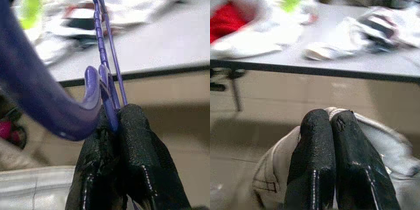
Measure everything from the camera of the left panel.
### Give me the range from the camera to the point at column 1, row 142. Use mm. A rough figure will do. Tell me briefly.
I'd estimate 828mm.

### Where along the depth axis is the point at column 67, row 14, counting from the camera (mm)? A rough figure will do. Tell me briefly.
Looks like 353mm.

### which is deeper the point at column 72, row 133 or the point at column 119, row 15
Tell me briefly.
I'd go with the point at column 119, row 15.

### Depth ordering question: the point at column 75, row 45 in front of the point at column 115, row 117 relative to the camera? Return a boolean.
false

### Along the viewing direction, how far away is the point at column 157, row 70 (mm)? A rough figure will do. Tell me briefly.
The camera is 278mm from the point at column 157, row 70.

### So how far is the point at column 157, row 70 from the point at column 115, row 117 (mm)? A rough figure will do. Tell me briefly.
About 226mm apart.

